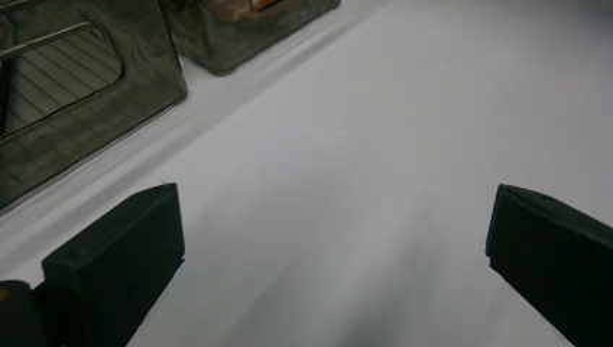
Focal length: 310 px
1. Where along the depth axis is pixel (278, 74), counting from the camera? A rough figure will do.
Looks like 22 centimetres.
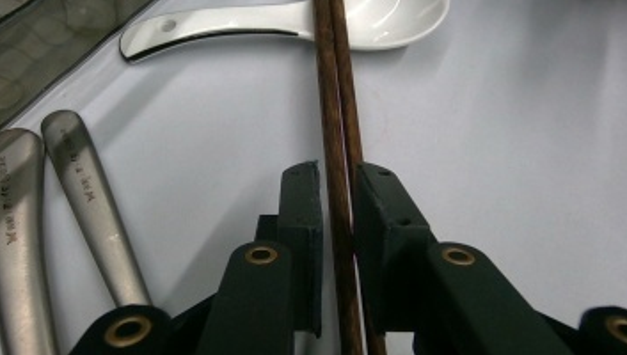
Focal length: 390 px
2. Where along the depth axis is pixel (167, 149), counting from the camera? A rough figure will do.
Looks like 13 centimetres.
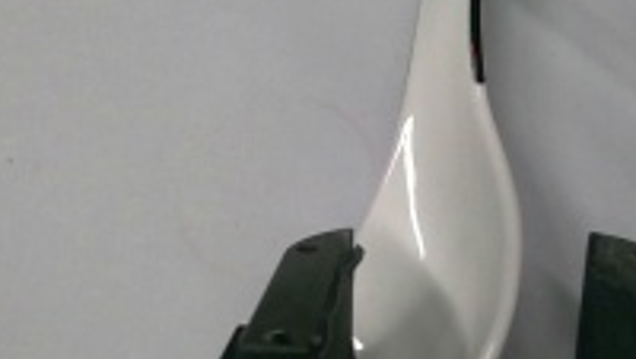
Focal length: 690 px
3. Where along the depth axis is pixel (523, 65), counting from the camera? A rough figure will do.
Looks like 13 centimetres.
